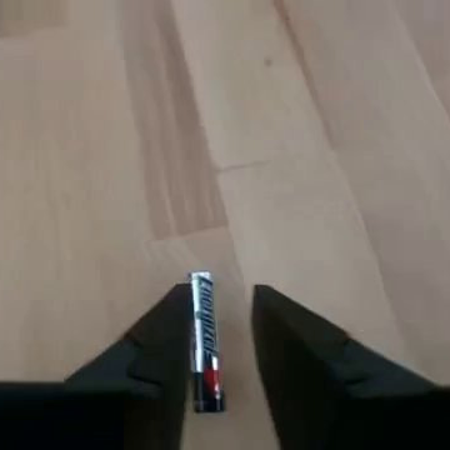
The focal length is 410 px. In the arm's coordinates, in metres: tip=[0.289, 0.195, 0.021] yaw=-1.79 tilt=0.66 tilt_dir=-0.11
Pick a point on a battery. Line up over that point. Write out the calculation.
Battery: pixel (206, 383)
Where the gripper would land: (223, 305)
Offset right in the picture ≈ -0.005 m
Offset up in the picture ≈ -0.024 m
Picture right, in the arm's axes = (cos(yaw), sin(yaw)) = (cos(-1.79), sin(-1.79)) = (-0.217, -0.976)
Picture up, in the arm's axes = (-sin(yaw), cos(yaw)) = (0.976, -0.217)
Move = offset right · picture right + offset up · picture up = -0.005 · (-0.217, -0.976) + (-0.024) · (0.976, -0.217) = (-0.022, 0.010) m
Goal = tip + move = (0.289, 0.195) + (-0.022, 0.010) = (0.267, 0.205) m
Length of the move = √((-0.022)² + 0.010²) = 0.024 m
Lined up before moving (within 0.02 m)? 0.024 ≥ 0.02, so no
